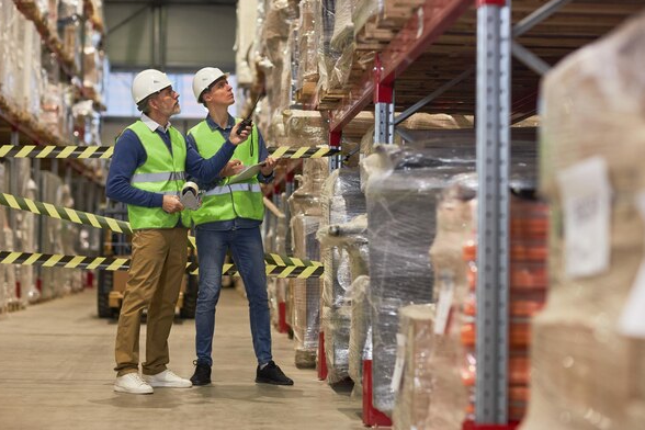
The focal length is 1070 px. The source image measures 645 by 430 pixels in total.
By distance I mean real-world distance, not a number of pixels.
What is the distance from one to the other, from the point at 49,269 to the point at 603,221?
16.4 metres

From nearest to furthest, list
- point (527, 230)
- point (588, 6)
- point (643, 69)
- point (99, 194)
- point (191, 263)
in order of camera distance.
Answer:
point (643, 69), point (527, 230), point (588, 6), point (191, 263), point (99, 194)

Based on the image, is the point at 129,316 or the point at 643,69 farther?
the point at 129,316

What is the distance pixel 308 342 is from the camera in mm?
7891

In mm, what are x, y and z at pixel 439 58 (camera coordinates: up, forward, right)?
(810, 5524, 605)

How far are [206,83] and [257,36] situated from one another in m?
7.27

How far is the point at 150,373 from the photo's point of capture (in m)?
6.74

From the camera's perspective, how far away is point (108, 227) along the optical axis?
8.71m

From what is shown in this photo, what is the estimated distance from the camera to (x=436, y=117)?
6.69 m

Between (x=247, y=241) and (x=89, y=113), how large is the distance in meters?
14.1

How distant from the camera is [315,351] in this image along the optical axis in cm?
791

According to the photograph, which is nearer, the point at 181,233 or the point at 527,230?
the point at 527,230

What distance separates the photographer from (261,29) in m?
13.1

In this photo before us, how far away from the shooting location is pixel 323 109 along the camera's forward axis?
774 cm

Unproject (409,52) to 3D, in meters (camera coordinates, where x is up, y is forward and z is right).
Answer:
(0.71, 4.63, 0.38)

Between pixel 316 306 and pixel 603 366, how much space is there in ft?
19.5

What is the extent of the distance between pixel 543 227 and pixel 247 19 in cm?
1251

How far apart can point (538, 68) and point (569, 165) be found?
3.67ft

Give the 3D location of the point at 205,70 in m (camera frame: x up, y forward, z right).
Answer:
(0.95, 7.00, -0.77)

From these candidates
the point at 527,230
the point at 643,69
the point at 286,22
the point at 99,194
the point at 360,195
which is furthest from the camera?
the point at 99,194

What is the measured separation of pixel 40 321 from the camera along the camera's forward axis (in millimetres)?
12529

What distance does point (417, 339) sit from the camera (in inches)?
157
